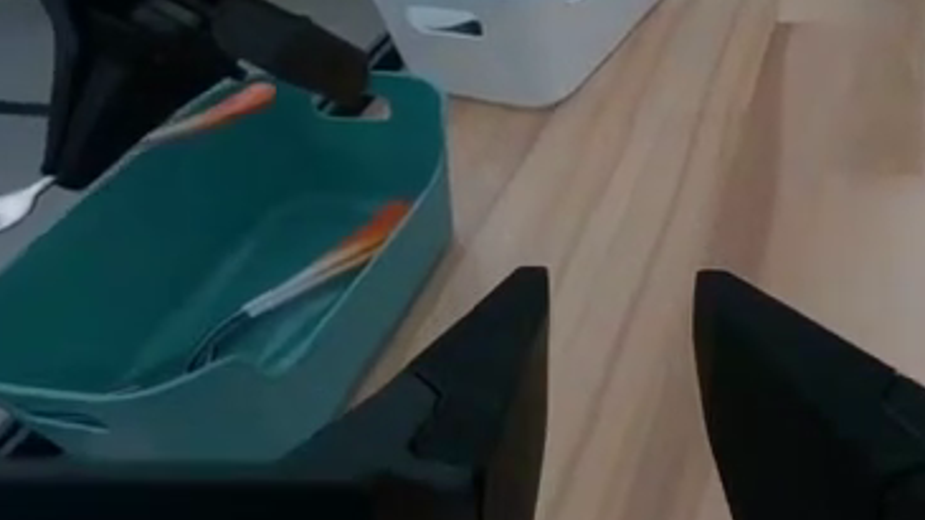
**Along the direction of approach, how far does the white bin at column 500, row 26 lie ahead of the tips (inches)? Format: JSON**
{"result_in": 14.7}

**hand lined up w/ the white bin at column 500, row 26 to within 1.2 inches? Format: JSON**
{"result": false}

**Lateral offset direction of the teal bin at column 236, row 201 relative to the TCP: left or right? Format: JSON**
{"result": "left"}

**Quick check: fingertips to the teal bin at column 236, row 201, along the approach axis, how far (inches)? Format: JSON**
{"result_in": 12.1}

